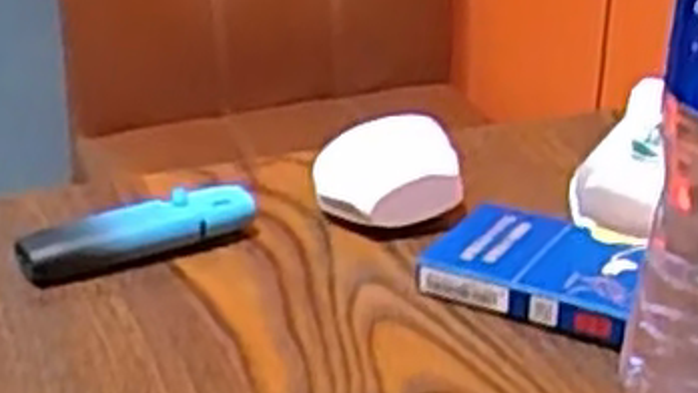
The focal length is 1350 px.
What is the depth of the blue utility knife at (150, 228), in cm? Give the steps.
Opposite edges: (18, 266), (255, 201)
Physical span parallel to the image plane ≈ 8.7 cm
Span in the image = √((255 − 18)² + (266 − 201)²) = 246 px
Depth = focal length × physical span / span in the image = 1350 × 8.7 / 246 = 47.7 cm
